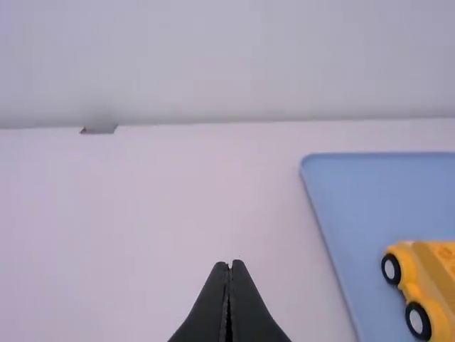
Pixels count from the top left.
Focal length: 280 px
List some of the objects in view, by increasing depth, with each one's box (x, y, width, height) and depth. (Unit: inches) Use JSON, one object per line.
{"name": "yellow toy car", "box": [381, 241, 74, 101], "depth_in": 9.4}
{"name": "blue tray", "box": [301, 153, 154, 189], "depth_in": 14.0}

